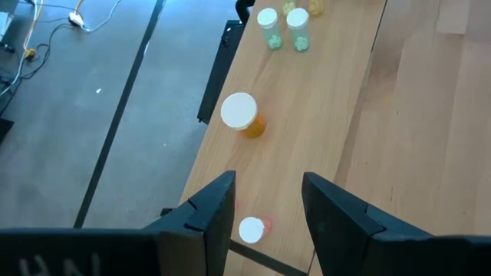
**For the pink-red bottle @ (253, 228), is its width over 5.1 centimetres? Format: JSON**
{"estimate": false}

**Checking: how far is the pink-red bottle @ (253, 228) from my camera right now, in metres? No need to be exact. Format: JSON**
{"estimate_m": 0.27}

